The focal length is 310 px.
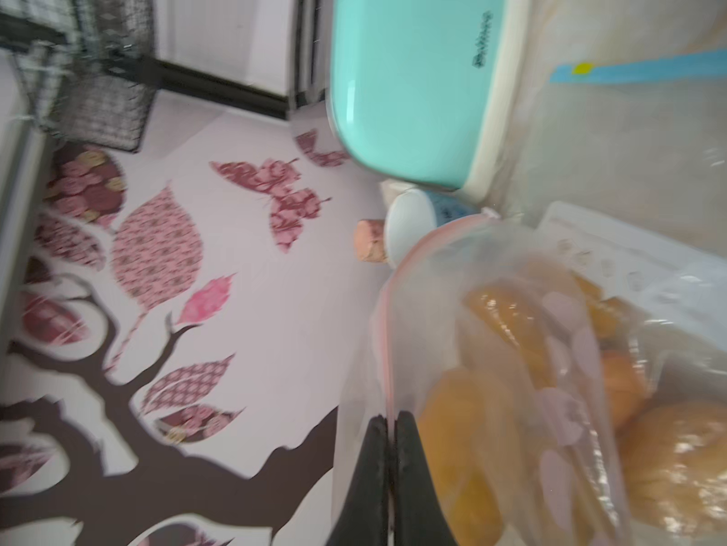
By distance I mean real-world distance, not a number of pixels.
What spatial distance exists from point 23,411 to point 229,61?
19.10 inches

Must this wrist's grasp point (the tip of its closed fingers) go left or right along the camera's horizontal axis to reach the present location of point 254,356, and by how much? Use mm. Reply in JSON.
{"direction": "left", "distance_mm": 137}

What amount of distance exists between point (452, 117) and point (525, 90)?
0.085 m

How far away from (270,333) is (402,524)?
36.4 cm

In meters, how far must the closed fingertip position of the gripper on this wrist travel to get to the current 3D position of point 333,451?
0.320

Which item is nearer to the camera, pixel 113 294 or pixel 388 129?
pixel 388 129

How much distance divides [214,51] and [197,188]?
0.217m

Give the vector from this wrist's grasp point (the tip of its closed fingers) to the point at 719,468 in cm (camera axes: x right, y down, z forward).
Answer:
(17.1, 4.5, 4.6)

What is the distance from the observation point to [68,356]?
1.028ft

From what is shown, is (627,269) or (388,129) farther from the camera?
(388,129)

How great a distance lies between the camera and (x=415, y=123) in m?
0.260

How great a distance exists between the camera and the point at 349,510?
0.211ft

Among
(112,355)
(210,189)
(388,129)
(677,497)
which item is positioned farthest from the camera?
(210,189)

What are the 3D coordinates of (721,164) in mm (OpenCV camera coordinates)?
(224, -64, 171)

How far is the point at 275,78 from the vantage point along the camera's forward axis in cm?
53.5

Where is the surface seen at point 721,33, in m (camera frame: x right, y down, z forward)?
(0.224, -0.140, 0.167)

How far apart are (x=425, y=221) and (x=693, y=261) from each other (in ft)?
0.611

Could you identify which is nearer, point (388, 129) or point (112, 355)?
point (388, 129)

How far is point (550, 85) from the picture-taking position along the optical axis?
0.262m

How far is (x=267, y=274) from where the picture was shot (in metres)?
0.435

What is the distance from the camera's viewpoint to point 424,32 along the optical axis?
23.9 centimetres

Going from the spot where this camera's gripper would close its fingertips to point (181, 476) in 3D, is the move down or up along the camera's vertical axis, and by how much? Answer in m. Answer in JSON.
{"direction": "down", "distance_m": 0.132}

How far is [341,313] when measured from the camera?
1.500ft

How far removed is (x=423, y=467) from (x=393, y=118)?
242 millimetres

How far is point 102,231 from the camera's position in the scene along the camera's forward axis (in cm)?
37.1

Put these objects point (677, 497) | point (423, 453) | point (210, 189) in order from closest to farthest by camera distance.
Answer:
point (423, 453) < point (677, 497) < point (210, 189)

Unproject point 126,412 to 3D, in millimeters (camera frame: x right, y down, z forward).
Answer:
(-224, 123, 314)
